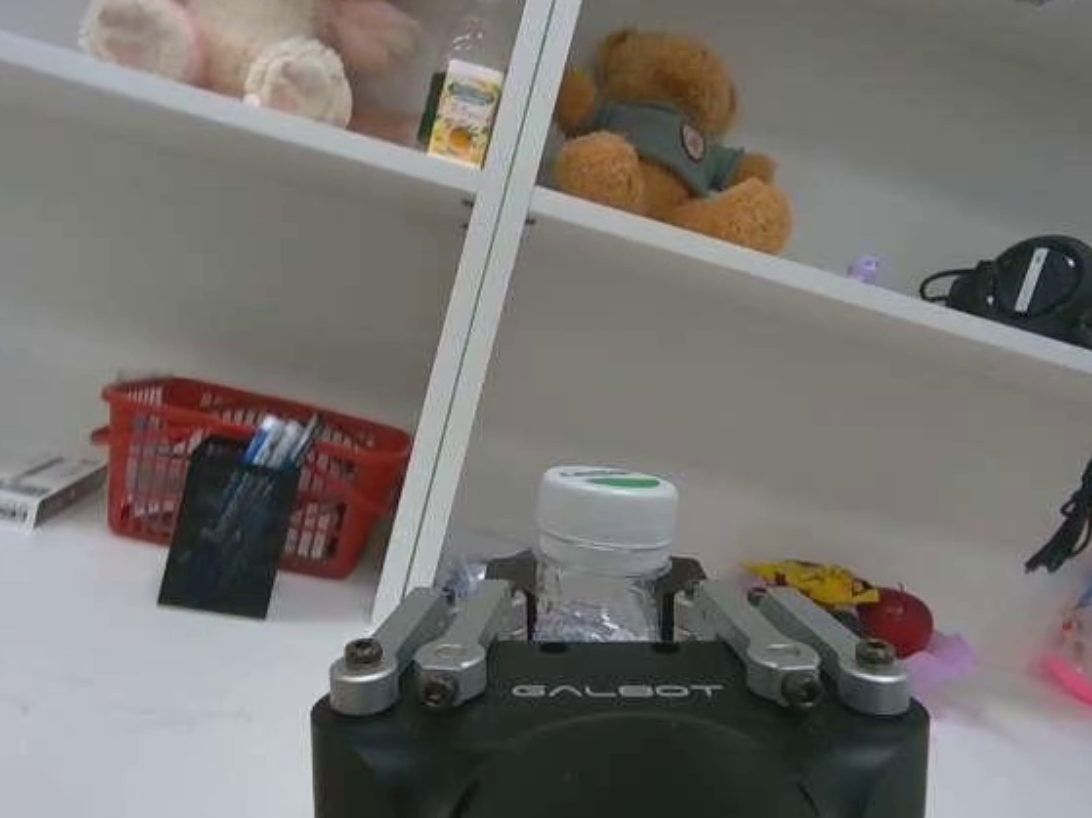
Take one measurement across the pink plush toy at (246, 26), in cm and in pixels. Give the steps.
Actual size ≈ 24.7 cm
Edge pixels: (83, 26), (417, 26)
Size in the image = 417 - 83 = 334 px
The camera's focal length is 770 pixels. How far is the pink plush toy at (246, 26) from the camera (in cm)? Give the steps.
Distance = focal length * actual size / size in the image = 770 * 24.7 / 334 = 56.9 cm
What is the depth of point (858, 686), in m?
0.121
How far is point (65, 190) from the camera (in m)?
0.726
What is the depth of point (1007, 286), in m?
0.676
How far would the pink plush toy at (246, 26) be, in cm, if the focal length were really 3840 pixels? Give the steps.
Distance = focal length * actual size / size in the image = 3840 * 24.7 / 334 = 284.0 cm
